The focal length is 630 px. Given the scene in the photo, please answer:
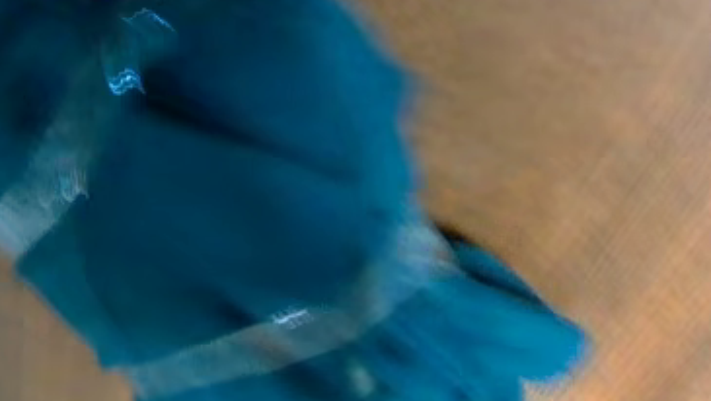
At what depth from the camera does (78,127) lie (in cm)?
13.5

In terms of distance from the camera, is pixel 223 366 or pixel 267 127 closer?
pixel 267 127

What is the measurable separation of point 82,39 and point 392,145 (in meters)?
0.066

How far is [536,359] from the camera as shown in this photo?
0.158 m

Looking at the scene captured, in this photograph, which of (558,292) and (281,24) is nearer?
(281,24)

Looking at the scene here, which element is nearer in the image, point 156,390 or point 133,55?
point 133,55

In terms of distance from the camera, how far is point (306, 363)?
0.153 metres

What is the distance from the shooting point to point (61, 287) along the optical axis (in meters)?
0.164

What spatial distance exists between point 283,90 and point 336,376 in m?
0.071

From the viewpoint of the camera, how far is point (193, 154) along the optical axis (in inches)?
5.27

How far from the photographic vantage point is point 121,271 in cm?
15.3

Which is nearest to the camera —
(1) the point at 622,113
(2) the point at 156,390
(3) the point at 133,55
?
(3) the point at 133,55

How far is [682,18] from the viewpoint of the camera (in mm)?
144

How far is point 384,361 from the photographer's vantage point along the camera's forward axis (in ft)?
0.498

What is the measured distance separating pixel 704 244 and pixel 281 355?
0.111 meters

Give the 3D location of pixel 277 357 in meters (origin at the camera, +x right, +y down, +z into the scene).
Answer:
(-0.019, 0.039, 0.154)

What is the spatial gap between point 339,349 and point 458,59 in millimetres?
77

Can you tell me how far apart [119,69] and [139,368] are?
3.44 inches

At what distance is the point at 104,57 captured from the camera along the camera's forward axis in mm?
127

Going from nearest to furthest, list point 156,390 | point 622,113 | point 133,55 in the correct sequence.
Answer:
point 133,55
point 622,113
point 156,390

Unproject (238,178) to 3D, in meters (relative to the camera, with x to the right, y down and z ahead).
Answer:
(-0.025, -0.005, 0.135)

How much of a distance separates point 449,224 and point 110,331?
0.325 ft

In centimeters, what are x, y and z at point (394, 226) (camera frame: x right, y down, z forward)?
(0.8, 0.6, 14.1)
